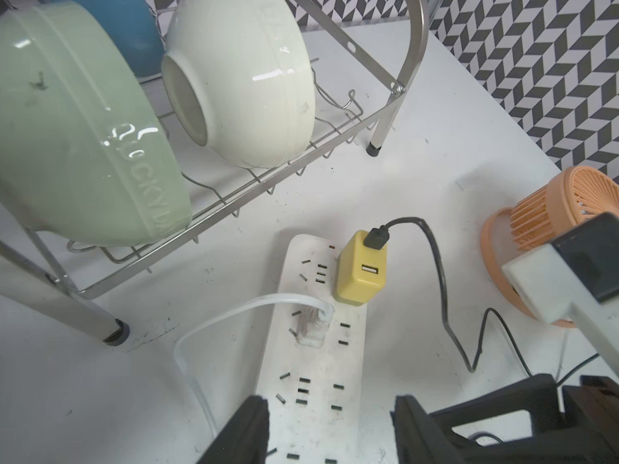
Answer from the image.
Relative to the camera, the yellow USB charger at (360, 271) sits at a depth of 196 mm.
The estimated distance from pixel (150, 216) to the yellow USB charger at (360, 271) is 134 mm.
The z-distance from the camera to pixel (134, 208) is 119 mm.
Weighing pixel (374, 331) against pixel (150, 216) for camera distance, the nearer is pixel (150, 216).
